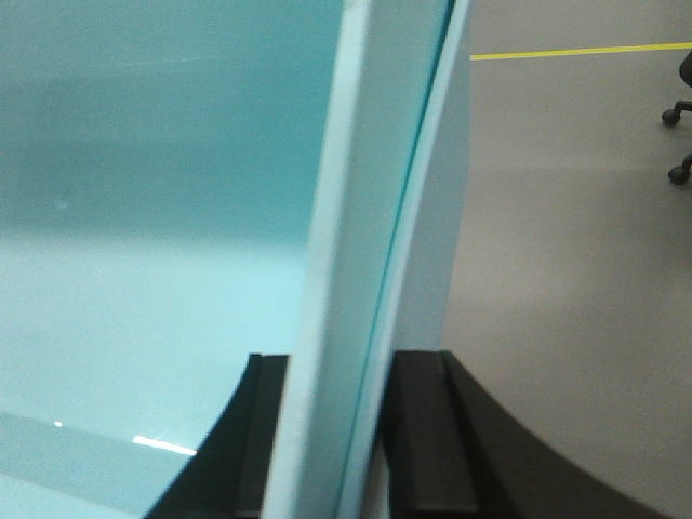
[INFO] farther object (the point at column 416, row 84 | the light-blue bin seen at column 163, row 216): light-blue bin seen at column 163, row 216
